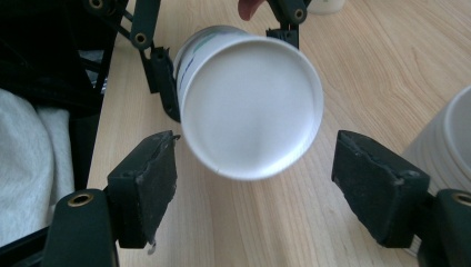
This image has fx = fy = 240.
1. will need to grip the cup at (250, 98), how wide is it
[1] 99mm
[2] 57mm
2
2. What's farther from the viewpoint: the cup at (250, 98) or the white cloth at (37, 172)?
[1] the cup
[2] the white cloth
2
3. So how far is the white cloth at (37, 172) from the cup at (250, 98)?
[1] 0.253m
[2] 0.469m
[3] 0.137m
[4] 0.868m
1
